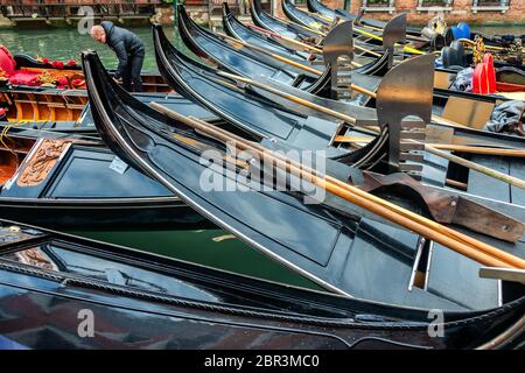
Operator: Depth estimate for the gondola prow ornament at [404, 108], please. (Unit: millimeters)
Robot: That's 4865 millimeters.
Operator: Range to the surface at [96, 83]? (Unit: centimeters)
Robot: That's 510.8 centimeters.
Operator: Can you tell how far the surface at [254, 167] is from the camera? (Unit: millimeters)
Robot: The camera is 4932 millimeters from the surface at [254, 167].
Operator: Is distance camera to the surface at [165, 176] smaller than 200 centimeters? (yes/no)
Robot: no
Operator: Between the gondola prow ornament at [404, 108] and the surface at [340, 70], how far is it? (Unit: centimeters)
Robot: The distance is about 211.3 centimeters.
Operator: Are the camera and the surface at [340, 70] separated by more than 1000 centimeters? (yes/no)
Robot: no
